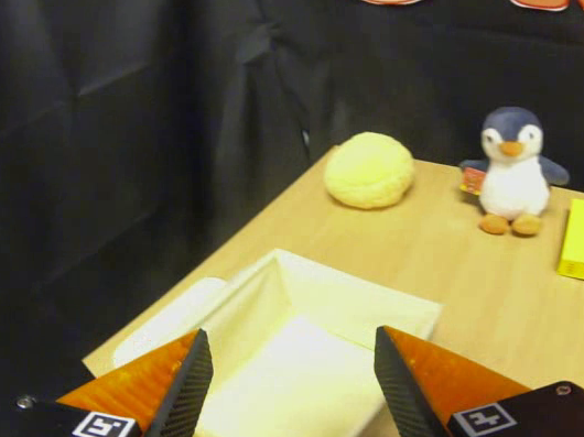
### Suppose someone mistakenly exchanged the positions of the round yellow bun-like toy and the plush penguin. Would the plush penguin end up on the right or left of the round yellow bun-like toy from this camera's view?
Left

### In a copy of this image mirrored top-to-bottom, is the plush penguin to the right or left of the round yellow bun-like toy?
Right

